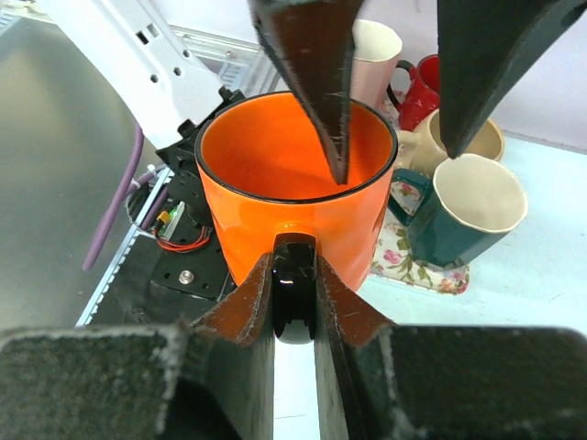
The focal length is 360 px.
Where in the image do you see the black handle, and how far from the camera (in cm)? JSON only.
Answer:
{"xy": [294, 275], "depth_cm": 11.7}

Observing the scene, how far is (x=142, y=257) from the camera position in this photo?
14.65 inches

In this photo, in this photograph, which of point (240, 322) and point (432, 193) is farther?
point (432, 193)

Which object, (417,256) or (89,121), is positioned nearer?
(417,256)

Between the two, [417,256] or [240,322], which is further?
[417,256]

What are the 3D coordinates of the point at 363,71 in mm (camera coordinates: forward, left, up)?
(397, -73, 168)

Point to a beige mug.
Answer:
(476, 141)

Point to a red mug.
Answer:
(426, 87)

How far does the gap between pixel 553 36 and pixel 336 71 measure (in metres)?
0.07

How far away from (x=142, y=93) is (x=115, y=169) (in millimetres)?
204

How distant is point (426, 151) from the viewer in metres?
0.37

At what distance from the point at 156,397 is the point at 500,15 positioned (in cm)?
14.2

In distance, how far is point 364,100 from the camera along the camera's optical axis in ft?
1.44

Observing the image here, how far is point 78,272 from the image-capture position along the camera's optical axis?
361 millimetres

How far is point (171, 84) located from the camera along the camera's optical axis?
254 mm

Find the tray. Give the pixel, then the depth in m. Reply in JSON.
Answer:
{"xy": [404, 261], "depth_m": 0.394}

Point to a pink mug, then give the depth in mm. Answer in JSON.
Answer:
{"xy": [371, 65], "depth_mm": 390}

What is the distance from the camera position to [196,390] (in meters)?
0.04

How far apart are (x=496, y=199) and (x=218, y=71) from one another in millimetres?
420

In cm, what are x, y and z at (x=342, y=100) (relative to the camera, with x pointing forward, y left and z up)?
(11.9, -1.5, 4.1)

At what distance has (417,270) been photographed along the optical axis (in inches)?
15.34

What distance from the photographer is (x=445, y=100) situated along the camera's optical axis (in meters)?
0.16

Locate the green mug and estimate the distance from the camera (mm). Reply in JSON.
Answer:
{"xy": [459, 220], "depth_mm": 292}
